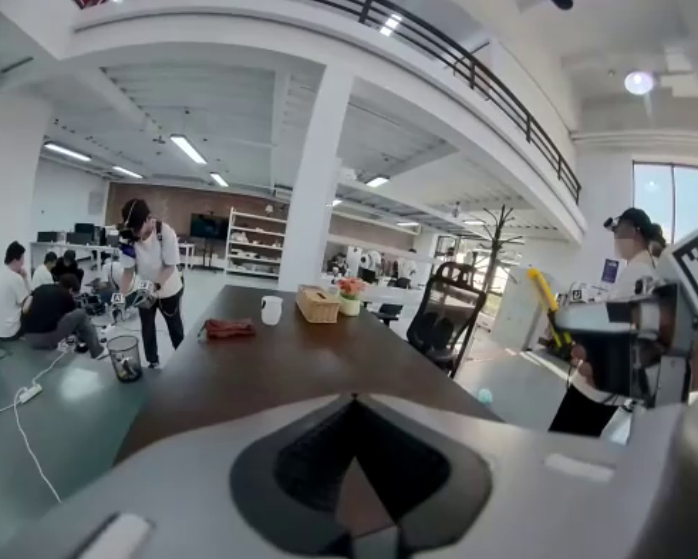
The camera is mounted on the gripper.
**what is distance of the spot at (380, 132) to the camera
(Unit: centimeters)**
About 227.5 centimeters

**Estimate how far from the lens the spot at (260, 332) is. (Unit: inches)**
About 26.1 inches

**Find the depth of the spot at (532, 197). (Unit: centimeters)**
About 218.9 centimeters

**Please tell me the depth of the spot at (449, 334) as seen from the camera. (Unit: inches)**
About 50.3 inches

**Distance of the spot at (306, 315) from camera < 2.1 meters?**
Yes

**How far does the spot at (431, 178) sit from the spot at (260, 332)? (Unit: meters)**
About 3.549 meters

